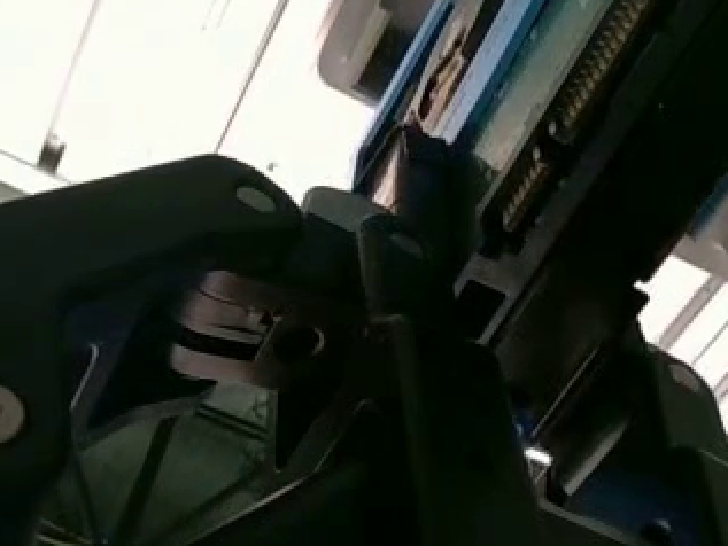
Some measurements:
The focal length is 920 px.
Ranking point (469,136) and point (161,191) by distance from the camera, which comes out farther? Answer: point (469,136)
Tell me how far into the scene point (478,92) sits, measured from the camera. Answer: ~0.159 m
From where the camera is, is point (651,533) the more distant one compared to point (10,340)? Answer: yes
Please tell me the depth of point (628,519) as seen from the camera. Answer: ~0.108 m
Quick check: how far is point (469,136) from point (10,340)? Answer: ~0.097 m
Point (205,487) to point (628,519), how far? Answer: ~1.562 m
